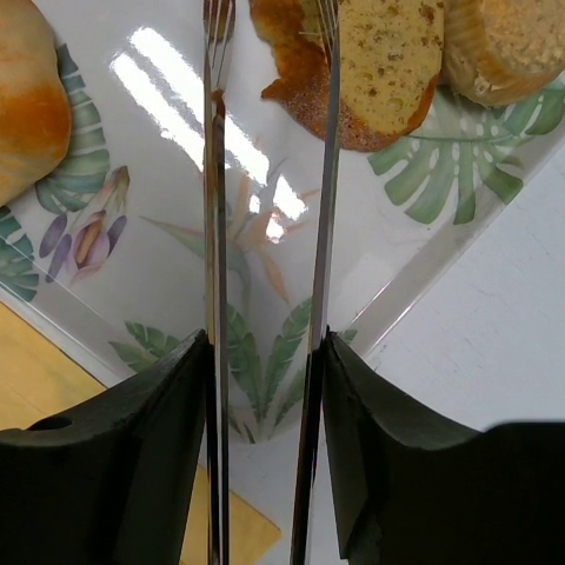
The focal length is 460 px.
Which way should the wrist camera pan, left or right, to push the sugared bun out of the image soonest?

Left

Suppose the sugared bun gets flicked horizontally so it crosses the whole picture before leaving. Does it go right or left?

Left

